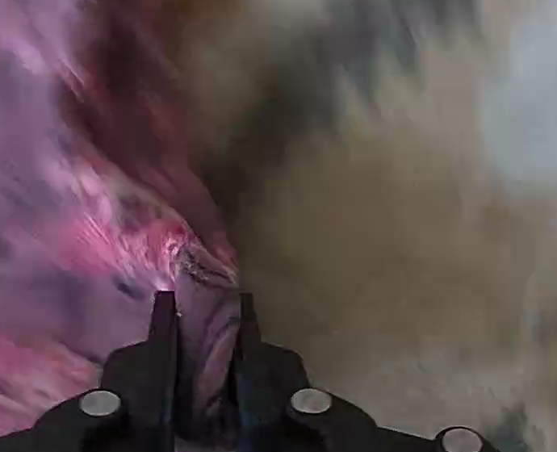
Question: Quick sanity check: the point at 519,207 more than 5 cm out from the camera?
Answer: yes

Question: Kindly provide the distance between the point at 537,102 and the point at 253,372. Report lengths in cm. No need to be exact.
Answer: approx. 10 cm

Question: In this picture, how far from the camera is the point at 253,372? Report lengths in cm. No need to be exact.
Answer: approx. 9 cm

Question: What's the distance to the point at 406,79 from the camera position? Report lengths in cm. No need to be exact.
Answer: approx. 14 cm

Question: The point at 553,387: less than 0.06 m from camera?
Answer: no

